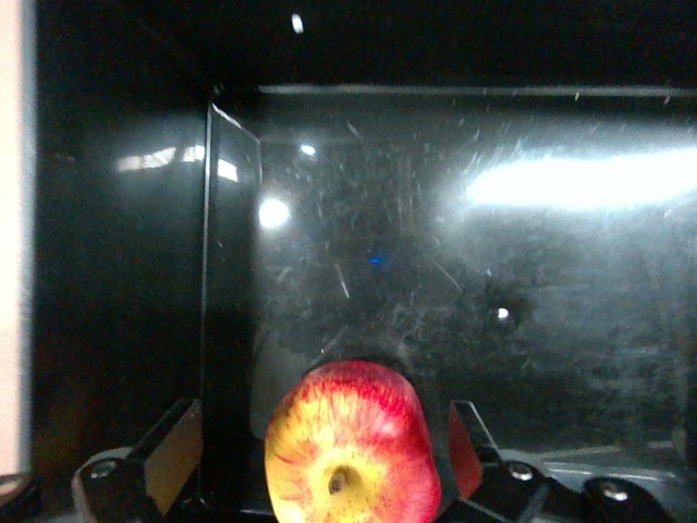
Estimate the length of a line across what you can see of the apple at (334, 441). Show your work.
Actual span ~ 6.1 cm
Edge pixels: (265, 441), (430, 441)
Span in pixels = 430 - 265 = 165 px
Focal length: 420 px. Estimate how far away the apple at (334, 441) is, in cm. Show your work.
Distance from the camera = focal length * actual span / span in pixels = 420 * 6.1 / 165 = 15.5 cm
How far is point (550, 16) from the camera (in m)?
0.144
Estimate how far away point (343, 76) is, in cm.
19.7
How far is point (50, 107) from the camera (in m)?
0.123
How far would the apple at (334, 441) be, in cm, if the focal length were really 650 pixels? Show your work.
Distance from the camera = focal length * actual span / span in pixels = 650 * 6.1 / 165 = 24.0 cm
